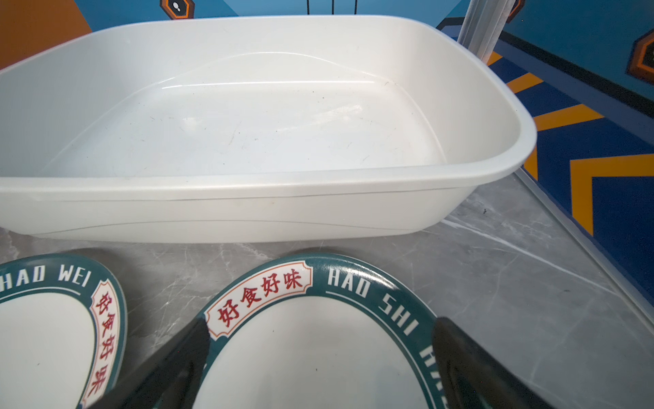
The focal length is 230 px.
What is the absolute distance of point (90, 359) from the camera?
151 millimetres

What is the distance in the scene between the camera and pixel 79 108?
28.5cm

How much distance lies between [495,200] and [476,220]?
0.037 m

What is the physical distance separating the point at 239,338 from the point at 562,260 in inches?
10.04

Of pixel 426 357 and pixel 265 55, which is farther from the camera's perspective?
pixel 265 55

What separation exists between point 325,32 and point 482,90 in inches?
9.45

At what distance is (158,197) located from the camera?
0.392 ft

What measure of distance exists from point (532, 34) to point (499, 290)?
32.6 centimetres

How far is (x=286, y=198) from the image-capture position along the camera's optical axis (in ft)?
0.434

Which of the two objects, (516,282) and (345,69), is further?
(345,69)

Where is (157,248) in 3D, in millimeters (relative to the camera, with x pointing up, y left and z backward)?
(-41, 142, -201)

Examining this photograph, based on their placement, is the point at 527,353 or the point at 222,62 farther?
the point at 222,62

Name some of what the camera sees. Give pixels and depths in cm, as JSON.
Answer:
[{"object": "green-rim plate", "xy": [318, 357], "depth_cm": 14.9}]

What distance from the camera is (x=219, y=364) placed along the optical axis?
0.465 feet

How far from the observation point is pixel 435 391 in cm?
13.0

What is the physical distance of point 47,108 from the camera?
254mm

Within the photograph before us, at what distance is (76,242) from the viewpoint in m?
0.208

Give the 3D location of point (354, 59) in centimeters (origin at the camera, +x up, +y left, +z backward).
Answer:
(20.3, -5.5, -35.9)
